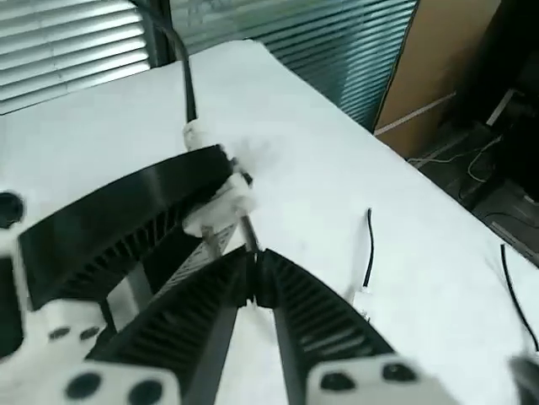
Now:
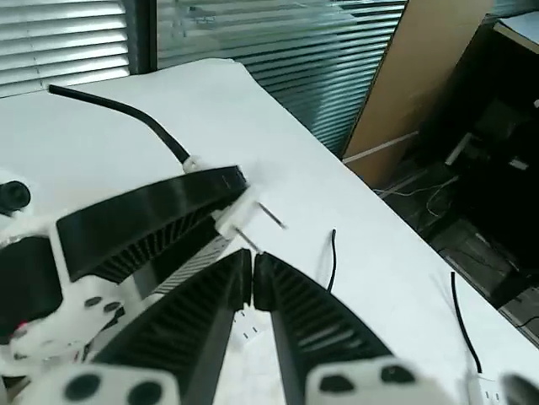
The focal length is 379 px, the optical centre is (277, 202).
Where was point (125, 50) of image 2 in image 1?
[144, 43]
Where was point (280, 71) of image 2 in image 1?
[302, 46]
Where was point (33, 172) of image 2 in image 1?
[67, 177]
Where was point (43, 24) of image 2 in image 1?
[61, 28]
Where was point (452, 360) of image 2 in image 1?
[506, 338]
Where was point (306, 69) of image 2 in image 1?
[329, 41]
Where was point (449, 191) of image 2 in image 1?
[492, 154]
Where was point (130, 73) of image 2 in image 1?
[151, 67]
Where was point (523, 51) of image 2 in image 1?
out of view
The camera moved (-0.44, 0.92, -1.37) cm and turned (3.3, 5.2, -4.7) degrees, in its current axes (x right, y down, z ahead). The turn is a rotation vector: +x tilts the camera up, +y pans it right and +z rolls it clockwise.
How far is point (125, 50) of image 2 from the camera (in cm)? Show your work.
Same point in image 1: (144, 43)
Lens distortion: small
Without the rotation = (144, 43) rotated by (-3.3, -5.2, 4.7) degrees = (121, 51)
Parallax in x = 121 - 125 = -4 px, too small to triangulate
Depth by eye ≈ 69.1 cm
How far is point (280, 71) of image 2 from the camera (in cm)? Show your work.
Same point in image 1: (302, 46)
Lens distortion: small
Without the rotation = (302, 46) rotated by (-3.3, -5.2, 4.7) degrees = (279, 73)
Parallax in y = 73 - 71 = 2 px, too small to triangulate
Depth by eye ≈ 99.5 cm
